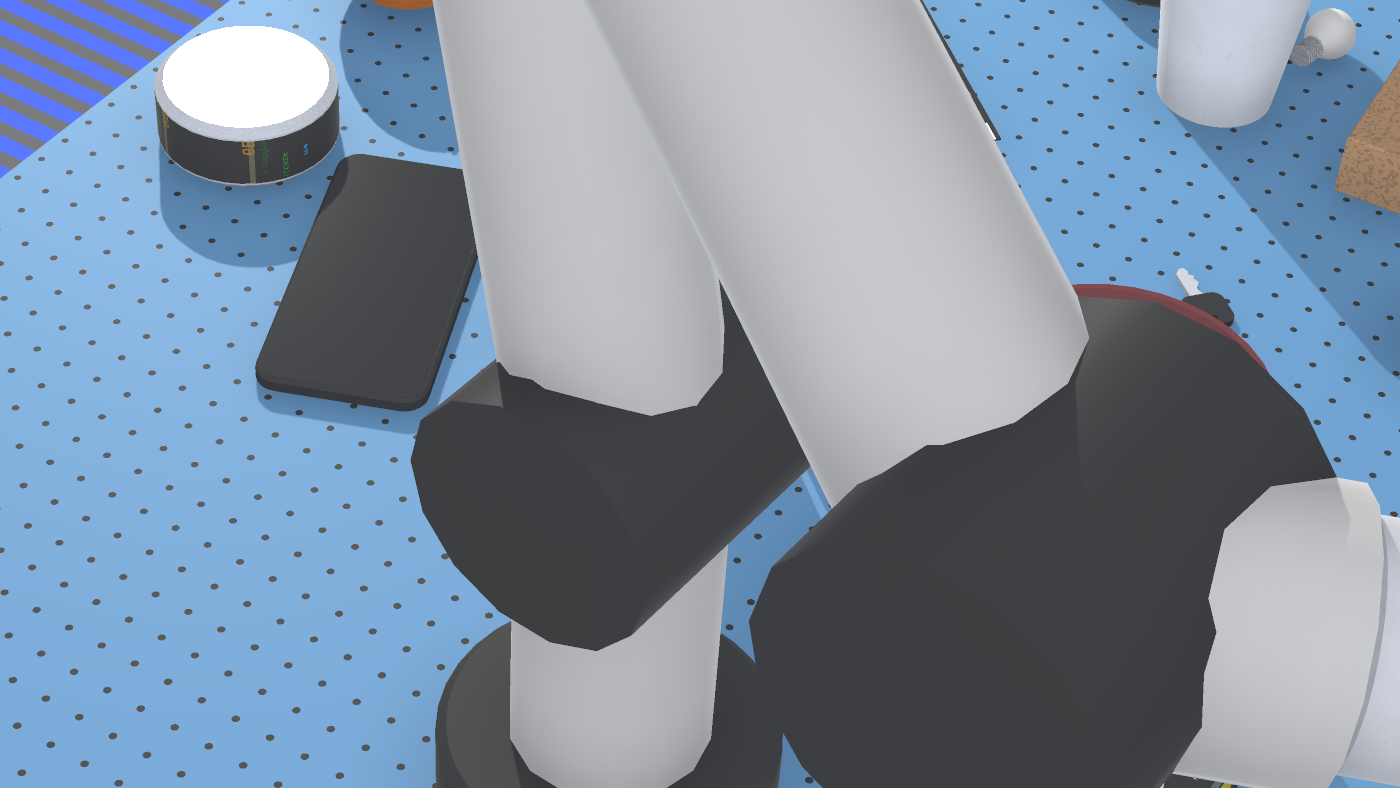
Tell me the distance from the camera to the phone at (374, 287). roughly 1.36 m
How big is the depth gap between the can at (247, 105) and pixel (527, 769)? roughly 0.27 m
With pixel (658, 702) as zero, what's the depth of the bulb at (1325, 37)? roughly 0.43 m
Need depth of pixel (404, 231) from the camera. roughly 1.39 m
